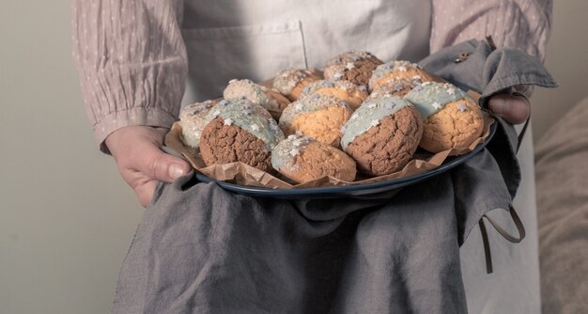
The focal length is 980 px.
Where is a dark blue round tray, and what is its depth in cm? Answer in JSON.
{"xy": [351, 188], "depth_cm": 87.1}
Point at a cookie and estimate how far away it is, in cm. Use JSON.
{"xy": [239, 134], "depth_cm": 94.5}
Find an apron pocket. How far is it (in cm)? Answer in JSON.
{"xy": [239, 55], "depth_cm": 123.3}
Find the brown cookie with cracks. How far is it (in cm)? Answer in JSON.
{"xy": [388, 143], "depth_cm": 92.2}
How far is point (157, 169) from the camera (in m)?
0.977
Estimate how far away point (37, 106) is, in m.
1.458
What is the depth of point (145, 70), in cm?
111.5
